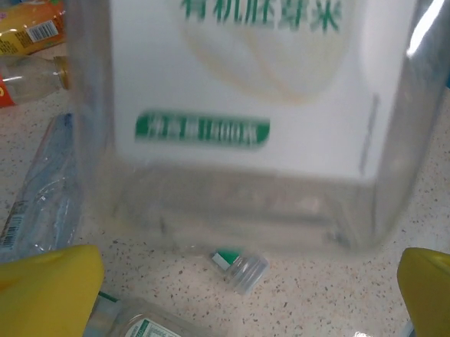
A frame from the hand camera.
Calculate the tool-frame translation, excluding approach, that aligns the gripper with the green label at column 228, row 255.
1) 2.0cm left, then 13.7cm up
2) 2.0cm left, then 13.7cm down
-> 2) 2.0cm left, then 13.7cm down
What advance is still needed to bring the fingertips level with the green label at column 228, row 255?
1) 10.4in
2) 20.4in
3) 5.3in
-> 3) 5.3in
